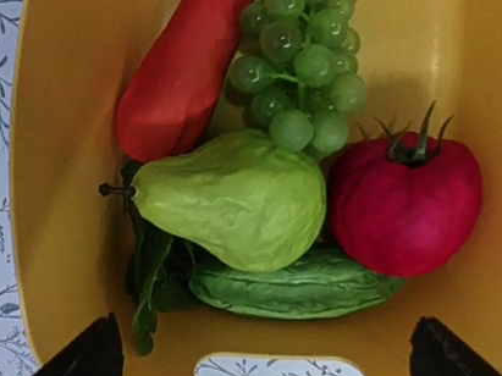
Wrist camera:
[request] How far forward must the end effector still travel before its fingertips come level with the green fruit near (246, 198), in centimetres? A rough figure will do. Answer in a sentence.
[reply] The green fruit near (246, 198) lies ahead of the gripper tips, along the gripper axis, by 8 cm.
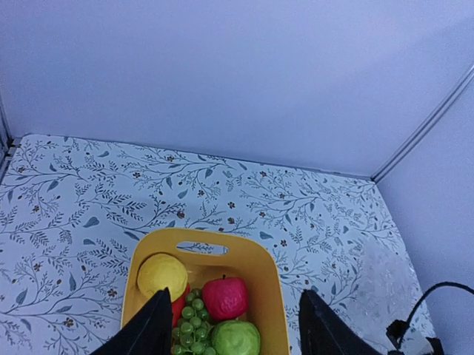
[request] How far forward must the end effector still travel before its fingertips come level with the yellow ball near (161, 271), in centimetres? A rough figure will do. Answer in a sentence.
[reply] The yellow ball near (161, 271) lies ahead of the gripper tips, along the gripper axis, by 17 cm.
